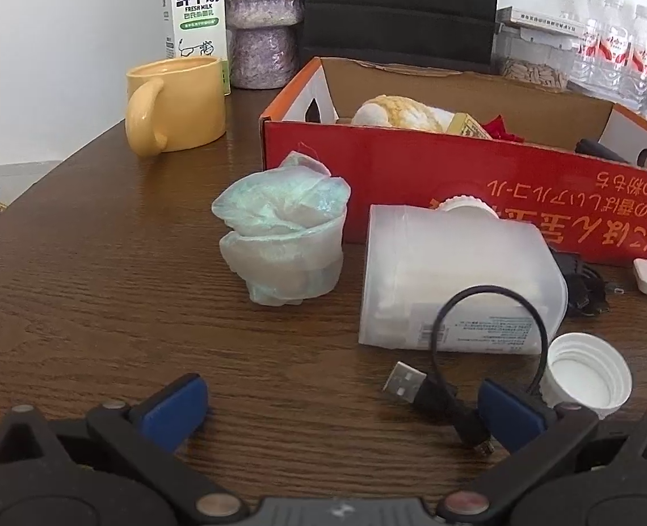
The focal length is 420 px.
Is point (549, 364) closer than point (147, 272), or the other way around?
point (549, 364)

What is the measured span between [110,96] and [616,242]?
82.6 centimetres

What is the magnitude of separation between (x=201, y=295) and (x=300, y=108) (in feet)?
0.471

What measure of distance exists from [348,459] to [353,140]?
14.2cm

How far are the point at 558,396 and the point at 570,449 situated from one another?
7.9 cm

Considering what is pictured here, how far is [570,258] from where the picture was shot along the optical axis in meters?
0.209

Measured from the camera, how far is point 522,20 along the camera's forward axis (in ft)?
1.331

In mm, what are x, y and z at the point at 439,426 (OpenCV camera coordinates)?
(42, 60, 144)

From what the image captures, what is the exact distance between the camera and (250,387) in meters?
0.160

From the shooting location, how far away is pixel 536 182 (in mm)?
200

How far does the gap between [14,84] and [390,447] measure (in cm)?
101.4

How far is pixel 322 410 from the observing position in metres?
0.151

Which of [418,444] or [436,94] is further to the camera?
[436,94]

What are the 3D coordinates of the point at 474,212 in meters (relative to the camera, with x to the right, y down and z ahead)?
(0.074, -0.025, 0.199)

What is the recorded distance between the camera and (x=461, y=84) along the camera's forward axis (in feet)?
1.238

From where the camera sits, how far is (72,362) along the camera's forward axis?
0.545ft

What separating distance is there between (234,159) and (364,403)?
0.842ft

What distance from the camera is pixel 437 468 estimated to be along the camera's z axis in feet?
0.426

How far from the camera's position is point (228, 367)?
16.7 cm

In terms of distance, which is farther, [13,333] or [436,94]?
[436,94]

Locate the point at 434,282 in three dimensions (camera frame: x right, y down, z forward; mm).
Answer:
(41, 7, 154)

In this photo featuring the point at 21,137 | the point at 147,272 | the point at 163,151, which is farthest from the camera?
the point at 21,137

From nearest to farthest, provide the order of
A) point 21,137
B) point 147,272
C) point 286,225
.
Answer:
point 286,225 → point 147,272 → point 21,137
